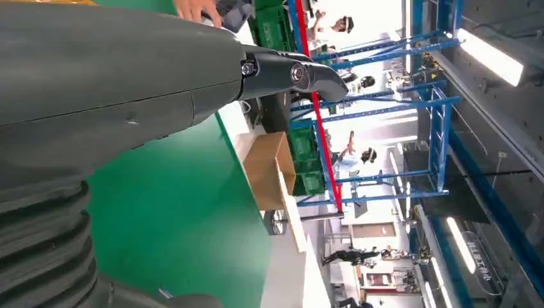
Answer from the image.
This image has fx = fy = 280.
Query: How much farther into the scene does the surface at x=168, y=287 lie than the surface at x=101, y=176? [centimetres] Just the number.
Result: 8.3
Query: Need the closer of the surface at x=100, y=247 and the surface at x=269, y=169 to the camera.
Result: surface at x=100, y=247
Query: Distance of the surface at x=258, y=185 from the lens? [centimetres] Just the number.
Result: 93.9
